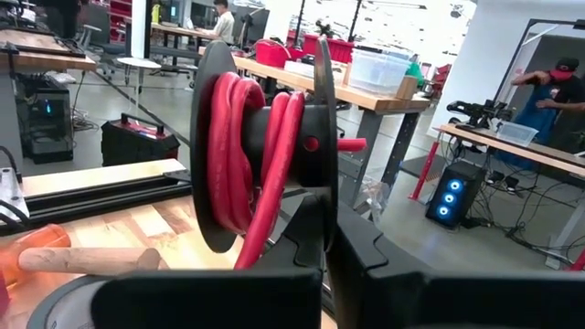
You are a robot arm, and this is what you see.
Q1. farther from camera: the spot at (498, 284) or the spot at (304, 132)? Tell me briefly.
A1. It's the spot at (304, 132).

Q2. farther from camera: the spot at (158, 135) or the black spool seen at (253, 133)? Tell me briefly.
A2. It's the spot at (158, 135).

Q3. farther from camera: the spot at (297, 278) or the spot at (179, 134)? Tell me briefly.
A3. It's the spot at (179, 134).

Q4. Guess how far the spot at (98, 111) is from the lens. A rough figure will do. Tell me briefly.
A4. 335 centimeters or so.

